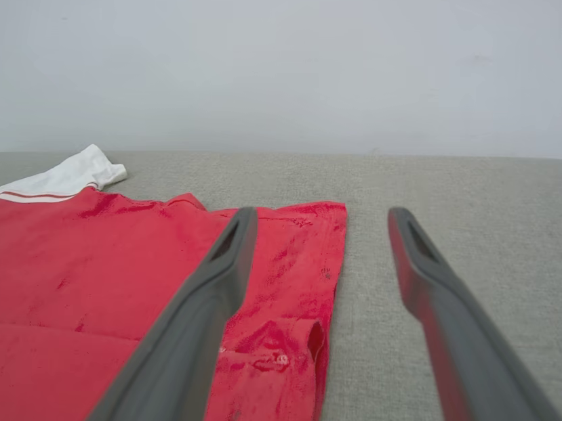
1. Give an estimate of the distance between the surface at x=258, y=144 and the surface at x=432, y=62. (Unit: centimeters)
32.3 cm
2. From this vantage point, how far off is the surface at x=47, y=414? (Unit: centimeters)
20.2 cm
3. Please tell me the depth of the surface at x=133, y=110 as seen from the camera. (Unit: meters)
0.639 m
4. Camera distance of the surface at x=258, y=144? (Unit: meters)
0.615 m
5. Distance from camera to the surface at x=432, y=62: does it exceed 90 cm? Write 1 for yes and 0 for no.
0
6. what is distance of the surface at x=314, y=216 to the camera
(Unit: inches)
11.8 in
